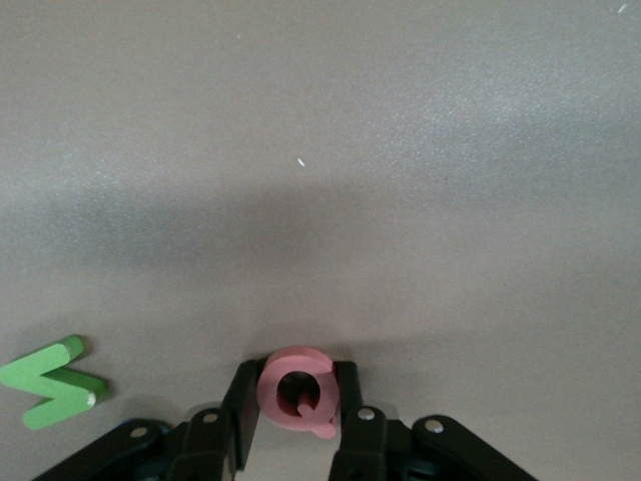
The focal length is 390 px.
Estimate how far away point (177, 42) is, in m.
0.14
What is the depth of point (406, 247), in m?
0.15
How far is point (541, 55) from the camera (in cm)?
13.5
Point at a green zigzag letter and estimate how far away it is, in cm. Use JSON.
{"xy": [70, 391], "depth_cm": 15.1}
